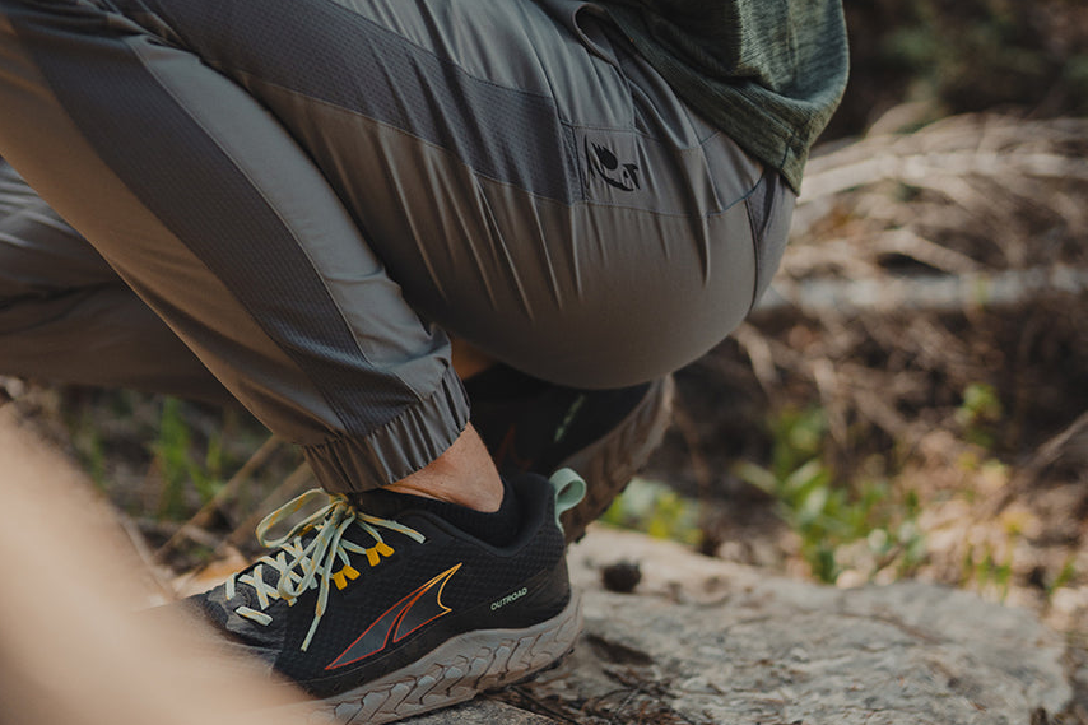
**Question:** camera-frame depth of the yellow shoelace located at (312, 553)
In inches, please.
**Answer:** 41.1

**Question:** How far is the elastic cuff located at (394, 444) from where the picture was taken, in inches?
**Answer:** 39.5

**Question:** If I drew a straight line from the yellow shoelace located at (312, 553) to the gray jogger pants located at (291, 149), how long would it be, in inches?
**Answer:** 10.0

